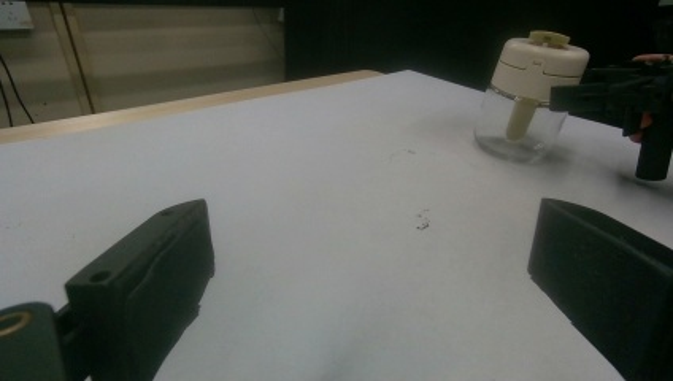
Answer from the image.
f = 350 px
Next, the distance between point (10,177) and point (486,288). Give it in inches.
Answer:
Just about 14.0 inches.
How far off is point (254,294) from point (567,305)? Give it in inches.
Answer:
I get 6.1 inches.
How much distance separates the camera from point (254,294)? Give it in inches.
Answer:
It's roughly 7.7 inches from the lens.
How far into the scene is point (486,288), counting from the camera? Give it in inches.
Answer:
Approximately 8.5 inches.
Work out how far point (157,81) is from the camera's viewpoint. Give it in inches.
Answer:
About 57.5 inches from the camera.
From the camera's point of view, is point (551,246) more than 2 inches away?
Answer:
yes
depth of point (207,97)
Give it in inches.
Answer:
The camera is 20.5 inches from point (207,97).
